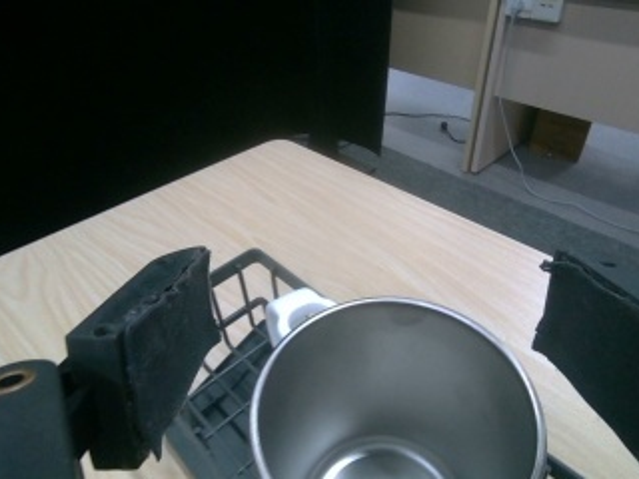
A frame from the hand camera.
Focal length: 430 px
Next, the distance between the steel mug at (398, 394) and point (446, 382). About 2.2 cm.
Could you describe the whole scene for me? A shiny, empty metal cup sits at a dark wire basket on a light wood-grain table, with the two dark jaws of a gripper spread on either side. Behind the table, a black screen or curtain fills the upper left. On the right are a grey floor, wooden furniture panels and some cables, one of them hanging from a white power outlet.
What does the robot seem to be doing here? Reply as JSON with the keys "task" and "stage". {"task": "picking up or placing a metal cup at a wire rack", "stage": "gripper open around the cup, not gripping it"}
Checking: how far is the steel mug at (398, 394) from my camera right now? About 18.0 cm.
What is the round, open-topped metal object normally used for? Holding drinks
